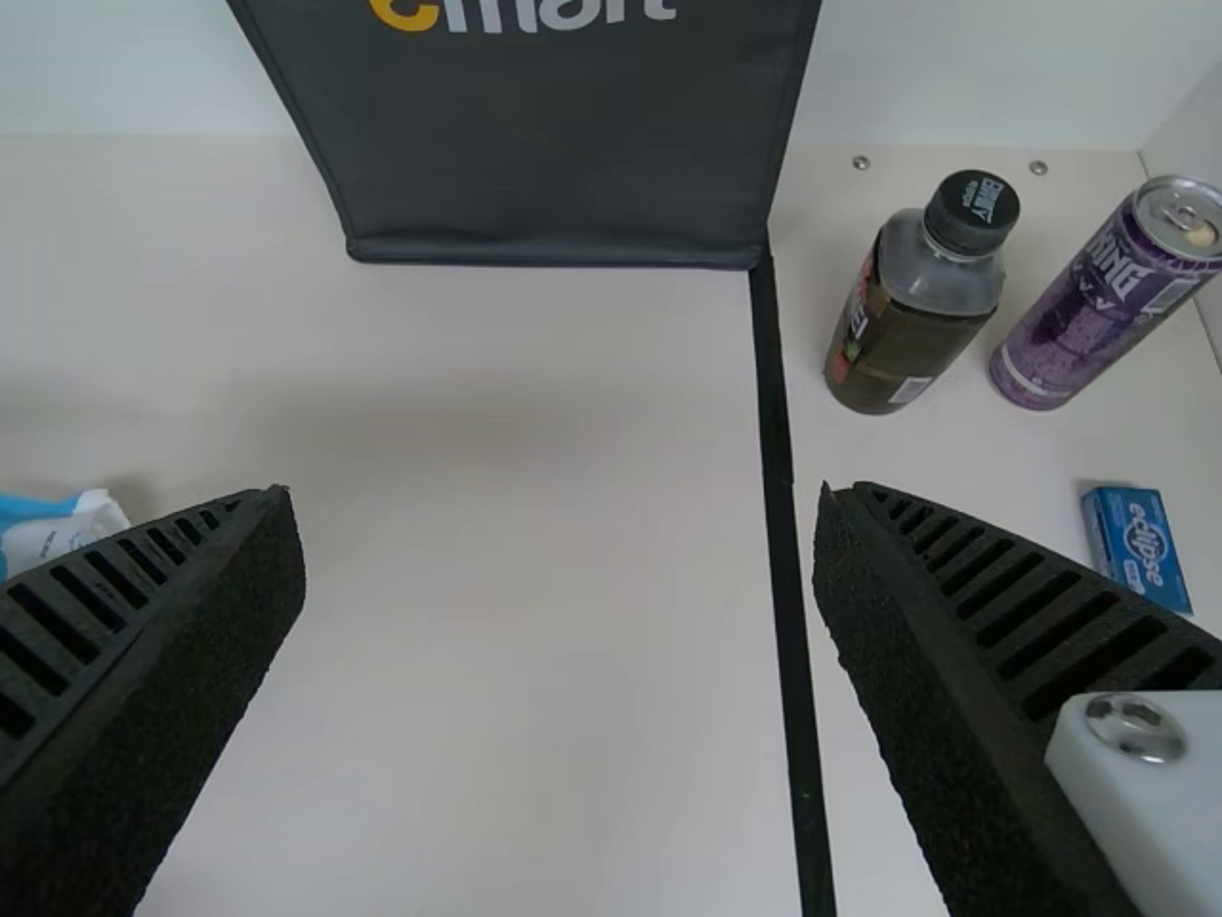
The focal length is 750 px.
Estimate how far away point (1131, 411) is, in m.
0.50
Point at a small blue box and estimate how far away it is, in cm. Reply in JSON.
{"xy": [1127, 516], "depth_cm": 44.5}
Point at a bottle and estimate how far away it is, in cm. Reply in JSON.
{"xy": [927, 291], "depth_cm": 38.4}
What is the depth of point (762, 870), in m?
0.38
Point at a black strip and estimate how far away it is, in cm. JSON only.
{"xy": [812, 841], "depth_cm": 38.9}
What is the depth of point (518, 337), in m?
0.51
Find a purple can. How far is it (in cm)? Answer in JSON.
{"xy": [1156, 249], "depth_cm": 36.6}
